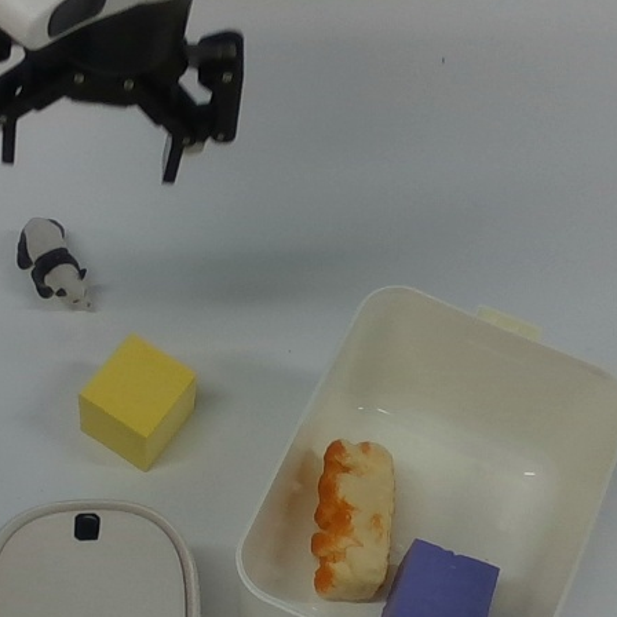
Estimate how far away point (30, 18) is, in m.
0.503
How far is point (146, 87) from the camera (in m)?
0.634
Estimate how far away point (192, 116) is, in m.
0.674
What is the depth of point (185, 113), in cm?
67.6
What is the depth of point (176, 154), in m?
0.690
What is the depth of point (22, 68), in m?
0.653
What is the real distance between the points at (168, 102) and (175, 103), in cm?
0.5
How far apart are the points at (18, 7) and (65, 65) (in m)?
0.123
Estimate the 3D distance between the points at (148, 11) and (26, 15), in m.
0.076
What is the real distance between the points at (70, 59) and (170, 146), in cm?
11.3
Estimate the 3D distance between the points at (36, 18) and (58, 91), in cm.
13.2
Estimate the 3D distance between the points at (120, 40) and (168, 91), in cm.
9.1
